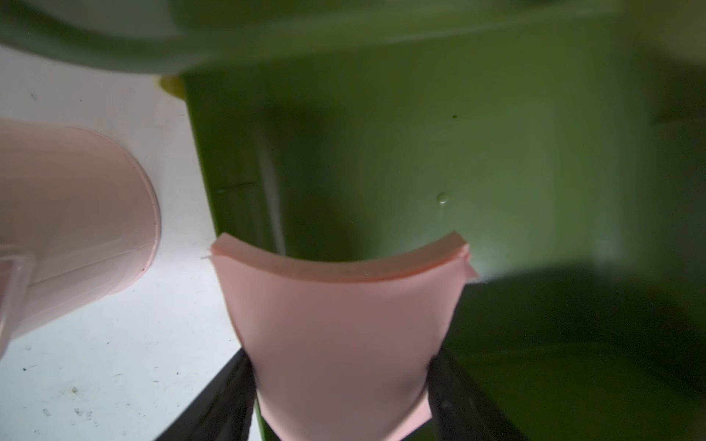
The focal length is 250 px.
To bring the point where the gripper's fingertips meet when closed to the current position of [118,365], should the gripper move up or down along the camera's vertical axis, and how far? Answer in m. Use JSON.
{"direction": "down", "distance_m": 0.038}

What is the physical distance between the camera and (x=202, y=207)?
13.9 centimetres

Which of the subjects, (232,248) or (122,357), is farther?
(122,357)

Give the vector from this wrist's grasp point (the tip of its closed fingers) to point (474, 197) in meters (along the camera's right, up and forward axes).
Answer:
(0.066, 0.060, 0.035)

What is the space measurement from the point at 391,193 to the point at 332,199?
0.103 ft

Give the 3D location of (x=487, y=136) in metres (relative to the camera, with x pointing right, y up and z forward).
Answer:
(0.070, 0.038, 0.125)

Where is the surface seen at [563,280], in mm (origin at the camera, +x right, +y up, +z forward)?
(120, -33, 138)

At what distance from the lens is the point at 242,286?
7.3cm

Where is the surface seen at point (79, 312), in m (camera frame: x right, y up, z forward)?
(-0.166, -0.055, 0.152)

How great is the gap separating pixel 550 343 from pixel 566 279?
1.48 inches

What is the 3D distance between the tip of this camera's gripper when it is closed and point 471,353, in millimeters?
92

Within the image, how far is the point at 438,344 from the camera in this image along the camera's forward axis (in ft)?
0.275

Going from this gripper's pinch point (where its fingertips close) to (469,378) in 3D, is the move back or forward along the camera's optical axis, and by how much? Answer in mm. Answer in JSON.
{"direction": "back", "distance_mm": 18}

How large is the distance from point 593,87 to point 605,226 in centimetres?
6.7

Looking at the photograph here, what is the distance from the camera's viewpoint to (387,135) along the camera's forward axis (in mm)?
125

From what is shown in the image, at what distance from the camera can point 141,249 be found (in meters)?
0.130

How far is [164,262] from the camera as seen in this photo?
145 millimetres

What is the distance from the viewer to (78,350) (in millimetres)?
157

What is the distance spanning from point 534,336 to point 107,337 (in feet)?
0.852

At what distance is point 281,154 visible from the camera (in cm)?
12.7

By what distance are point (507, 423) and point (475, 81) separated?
12.7 centimetres

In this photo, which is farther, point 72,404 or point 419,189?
point 72,404

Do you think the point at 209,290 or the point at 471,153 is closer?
the point at 471,153

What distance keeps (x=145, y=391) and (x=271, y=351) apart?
14.9cm

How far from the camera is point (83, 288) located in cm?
10.5

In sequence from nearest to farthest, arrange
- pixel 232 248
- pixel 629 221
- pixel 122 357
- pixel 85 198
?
pixel 232 248, pixel 85 198, pixel 629 221, pixel 122 357

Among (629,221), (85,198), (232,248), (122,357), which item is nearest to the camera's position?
(232,248)
